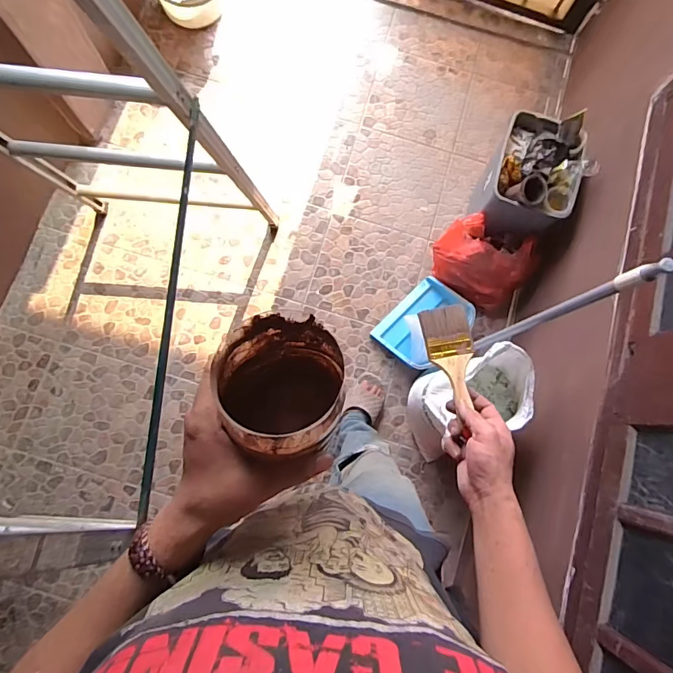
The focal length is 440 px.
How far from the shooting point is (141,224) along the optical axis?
1539mm

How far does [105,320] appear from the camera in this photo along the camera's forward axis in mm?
1470

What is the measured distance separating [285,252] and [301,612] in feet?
4.38

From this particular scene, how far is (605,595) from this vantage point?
76.7 centimetres

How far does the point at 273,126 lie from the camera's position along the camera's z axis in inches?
64.36

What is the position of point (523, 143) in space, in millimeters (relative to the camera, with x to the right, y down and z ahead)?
(536, -554, 1270)

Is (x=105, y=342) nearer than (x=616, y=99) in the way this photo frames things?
No

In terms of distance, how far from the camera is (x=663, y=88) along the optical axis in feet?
3.40

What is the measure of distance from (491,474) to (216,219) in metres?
1.32

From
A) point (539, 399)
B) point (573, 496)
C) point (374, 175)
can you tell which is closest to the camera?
point (573, 496)

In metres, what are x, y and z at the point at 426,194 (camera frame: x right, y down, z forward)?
(0.324, -0.513, 1.597)

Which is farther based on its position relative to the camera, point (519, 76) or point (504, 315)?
point (519, 76)

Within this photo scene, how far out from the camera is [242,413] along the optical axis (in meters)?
0.36

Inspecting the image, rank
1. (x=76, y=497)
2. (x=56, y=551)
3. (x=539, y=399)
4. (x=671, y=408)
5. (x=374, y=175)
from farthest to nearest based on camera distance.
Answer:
1. (x=374, y=175)
2. (x=76, y=497)
3. (x=539, y=399)
4. (x=671, y=408)
5. (x=56, y=551)

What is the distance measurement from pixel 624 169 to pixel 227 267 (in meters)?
1.17

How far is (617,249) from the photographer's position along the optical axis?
1.03 metres

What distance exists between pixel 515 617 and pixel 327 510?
203mm

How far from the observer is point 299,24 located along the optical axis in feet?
5.66

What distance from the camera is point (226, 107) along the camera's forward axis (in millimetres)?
1652

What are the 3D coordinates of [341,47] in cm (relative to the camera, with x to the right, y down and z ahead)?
(1.9, -111.7, 171.4)

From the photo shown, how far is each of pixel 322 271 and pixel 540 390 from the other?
772mm

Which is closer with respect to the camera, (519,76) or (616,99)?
(616,99)

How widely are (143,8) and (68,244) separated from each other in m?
0.93
